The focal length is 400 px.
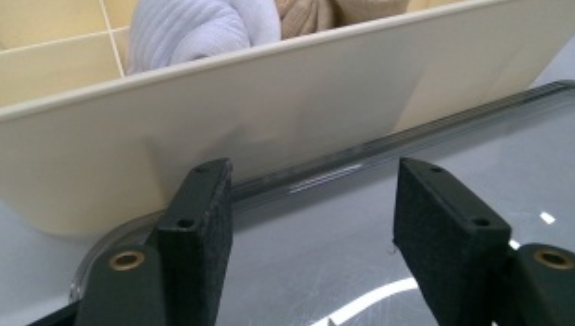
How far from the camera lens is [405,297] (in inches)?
6.17

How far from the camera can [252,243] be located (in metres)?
0.165

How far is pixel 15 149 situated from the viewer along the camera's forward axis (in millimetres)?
110

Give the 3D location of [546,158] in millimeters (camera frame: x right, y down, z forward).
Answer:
(132, -2, 208)

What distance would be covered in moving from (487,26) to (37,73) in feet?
0.598

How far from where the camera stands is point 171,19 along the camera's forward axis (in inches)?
5.97

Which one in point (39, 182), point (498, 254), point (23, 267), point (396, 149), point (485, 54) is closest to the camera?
point (498, 254)

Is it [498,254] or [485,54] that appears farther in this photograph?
[485,54]

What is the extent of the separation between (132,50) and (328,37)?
0.275ft

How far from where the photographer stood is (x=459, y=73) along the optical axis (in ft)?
0.601

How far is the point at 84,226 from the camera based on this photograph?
15.3cm

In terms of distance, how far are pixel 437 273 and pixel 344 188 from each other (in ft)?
0.348

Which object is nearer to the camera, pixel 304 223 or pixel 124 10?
pixel 304 223

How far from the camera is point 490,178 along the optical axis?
0.644ft

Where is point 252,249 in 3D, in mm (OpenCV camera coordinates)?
(-14, 35, 163)

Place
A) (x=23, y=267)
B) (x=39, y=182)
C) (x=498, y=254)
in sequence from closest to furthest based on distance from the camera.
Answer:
(x=498, y=254) → (x=39, y=182) → (x=23, y=267)

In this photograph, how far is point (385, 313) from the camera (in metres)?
0.152

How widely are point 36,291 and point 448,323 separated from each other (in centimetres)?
14.3

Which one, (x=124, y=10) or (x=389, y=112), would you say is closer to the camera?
(x=389, y=112)

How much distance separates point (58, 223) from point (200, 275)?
102 millimetres

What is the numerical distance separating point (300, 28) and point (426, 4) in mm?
110

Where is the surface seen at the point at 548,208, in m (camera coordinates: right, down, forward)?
(0.121, 0.021, 0.189)

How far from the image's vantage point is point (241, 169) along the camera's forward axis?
0.167 m
